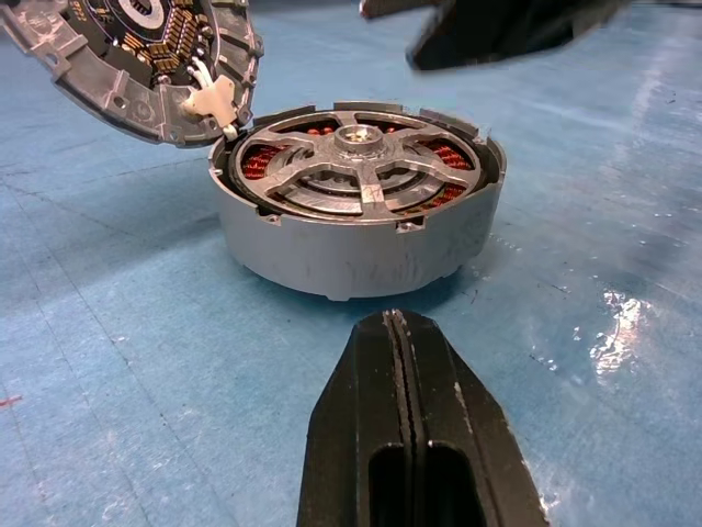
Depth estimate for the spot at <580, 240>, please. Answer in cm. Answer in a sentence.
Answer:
The spot at <580, 240> lies at roughly 17.4 cm from the camera.
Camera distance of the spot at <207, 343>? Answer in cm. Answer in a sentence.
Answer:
From the viewpoint of this photo, the spot at <207, 343> is 12.5 cm away.
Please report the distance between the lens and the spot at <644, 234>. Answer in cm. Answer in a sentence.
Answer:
Along the camera's viewing axis, the spot at <644, 234> is 17.9 cm out.
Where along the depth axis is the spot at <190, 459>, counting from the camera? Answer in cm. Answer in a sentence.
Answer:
In camera coordinates, the spot at <190, 459> has a depth of 9.9 cm.
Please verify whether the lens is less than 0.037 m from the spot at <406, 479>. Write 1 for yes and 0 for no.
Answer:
0
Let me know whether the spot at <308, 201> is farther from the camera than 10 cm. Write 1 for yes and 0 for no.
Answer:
1
